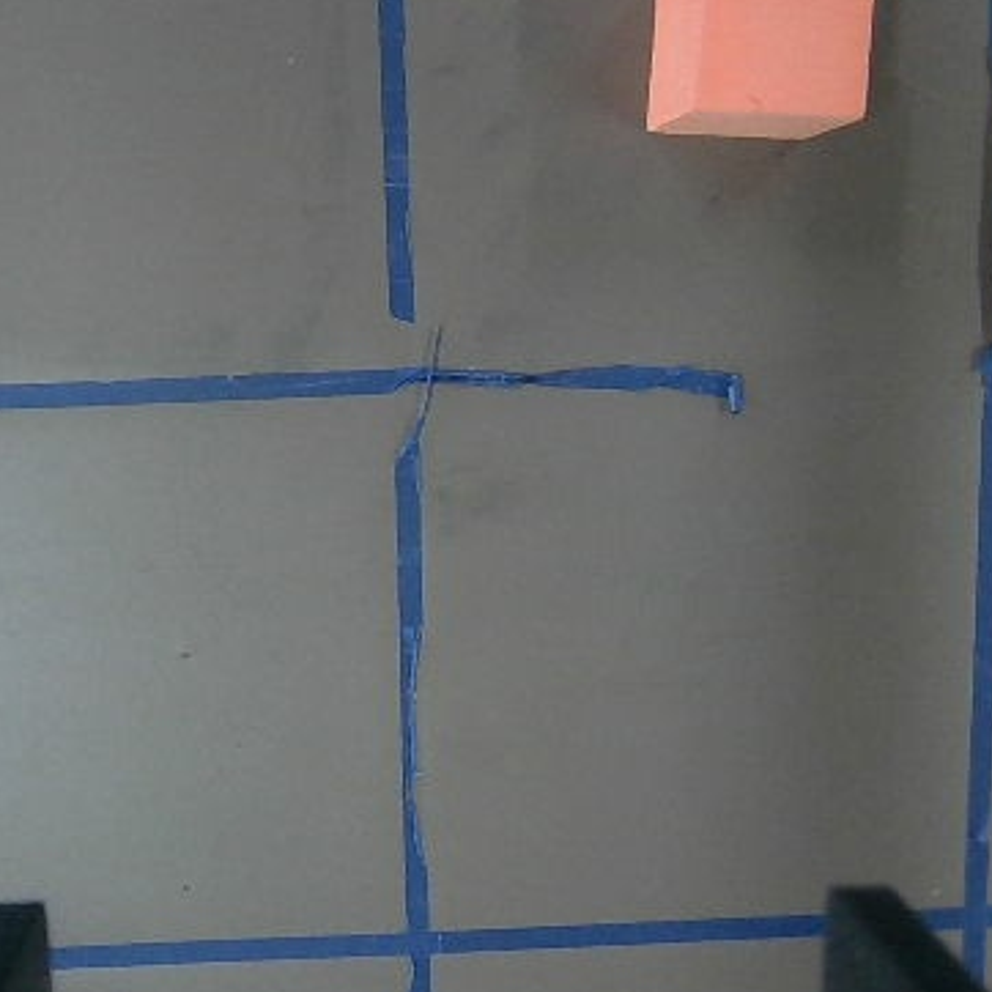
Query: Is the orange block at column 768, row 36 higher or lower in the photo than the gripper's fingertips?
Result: higher
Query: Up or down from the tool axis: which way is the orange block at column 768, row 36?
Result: up
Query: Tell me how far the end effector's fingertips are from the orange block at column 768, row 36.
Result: 366 millimetres
